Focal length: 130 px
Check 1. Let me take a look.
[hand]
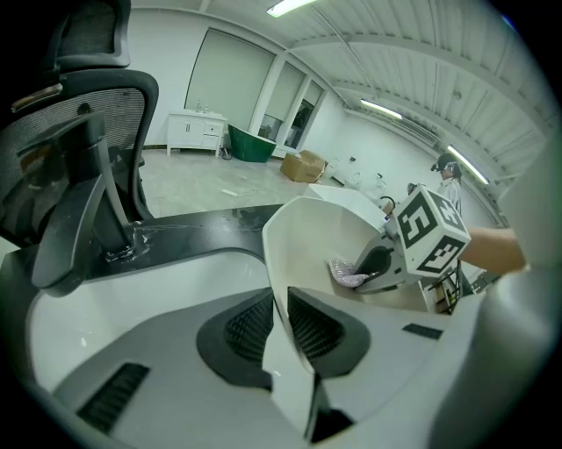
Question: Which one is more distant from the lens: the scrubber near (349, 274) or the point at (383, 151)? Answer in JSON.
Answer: {"answer": "point at (383, 151)"}

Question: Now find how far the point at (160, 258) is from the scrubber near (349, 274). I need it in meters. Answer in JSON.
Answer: {"answer_m": 0.32}

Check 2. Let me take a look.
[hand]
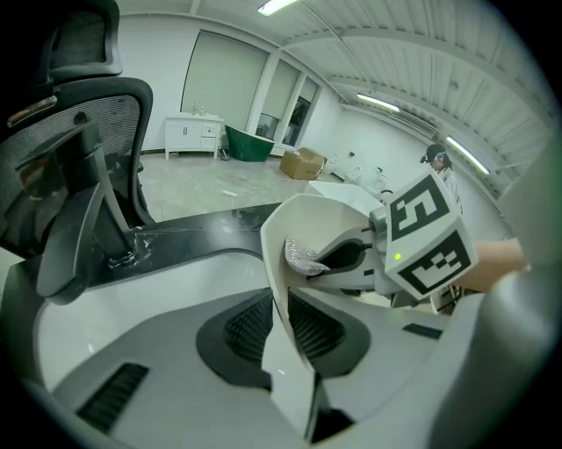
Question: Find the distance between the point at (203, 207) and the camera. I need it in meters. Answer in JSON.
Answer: {"answer_m": 1.28}

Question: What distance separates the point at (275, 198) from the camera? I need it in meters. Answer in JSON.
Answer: {"answer_m": 1.88}

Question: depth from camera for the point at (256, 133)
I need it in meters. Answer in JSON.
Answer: {"answer_m": 3.04}

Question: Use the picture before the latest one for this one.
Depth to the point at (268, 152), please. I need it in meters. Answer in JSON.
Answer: {"answer_m": 2.85}

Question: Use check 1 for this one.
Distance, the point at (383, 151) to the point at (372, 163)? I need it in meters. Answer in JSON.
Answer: {"answer_m": 0.52}

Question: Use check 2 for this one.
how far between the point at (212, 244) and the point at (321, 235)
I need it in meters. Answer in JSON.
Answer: {"answer_m": 0.21}

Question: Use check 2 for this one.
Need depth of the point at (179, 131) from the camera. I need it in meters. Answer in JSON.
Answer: {"answer_m": 1.62}

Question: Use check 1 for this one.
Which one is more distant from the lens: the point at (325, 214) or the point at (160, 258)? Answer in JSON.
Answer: {"answer": "point at (325, 214)"}

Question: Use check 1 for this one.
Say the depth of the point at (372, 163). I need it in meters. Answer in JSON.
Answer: {"answer_m": 3.46}

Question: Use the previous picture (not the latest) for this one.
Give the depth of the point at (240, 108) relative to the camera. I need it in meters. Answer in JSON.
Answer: {"answer_m": 2.32}

